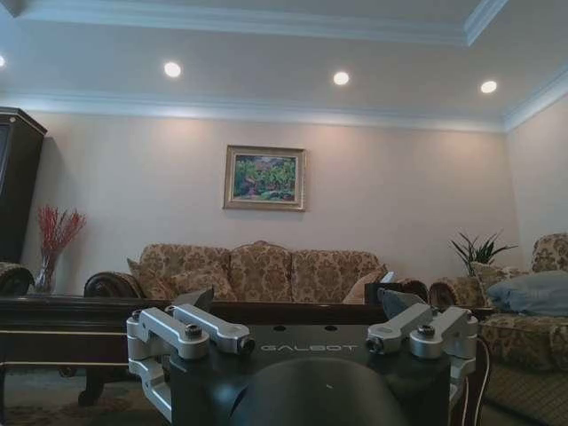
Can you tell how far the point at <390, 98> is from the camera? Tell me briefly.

Maybe 336 centimeters.

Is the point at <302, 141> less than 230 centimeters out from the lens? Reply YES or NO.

NO

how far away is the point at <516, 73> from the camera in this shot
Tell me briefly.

Somewhere near 296 centimeters.

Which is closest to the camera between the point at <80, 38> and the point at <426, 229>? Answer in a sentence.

I'd say the point at <80, 38>.

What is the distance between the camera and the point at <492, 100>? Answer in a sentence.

The camera is 335 centimeters from the point at <492, 100>.

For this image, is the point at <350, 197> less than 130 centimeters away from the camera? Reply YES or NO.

NO

